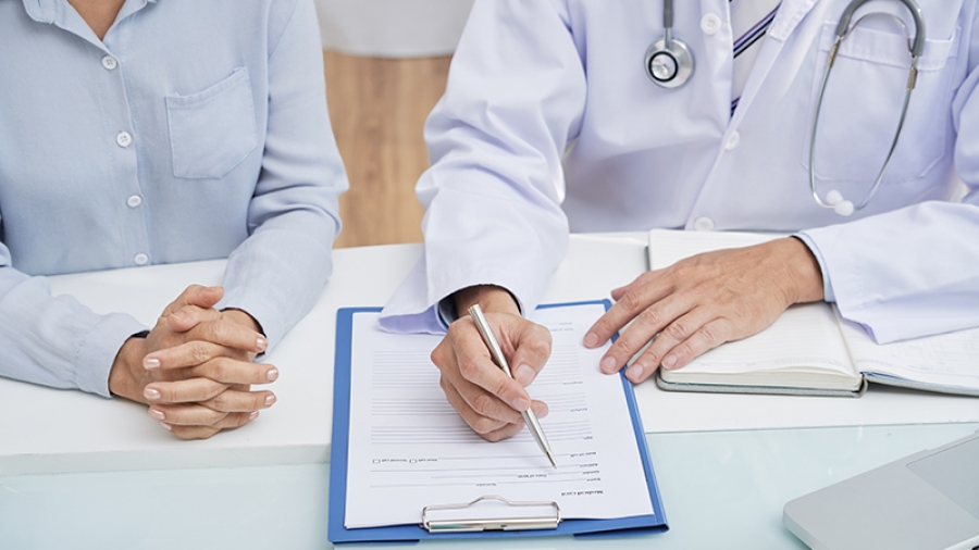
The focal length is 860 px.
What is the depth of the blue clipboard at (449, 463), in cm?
70.8
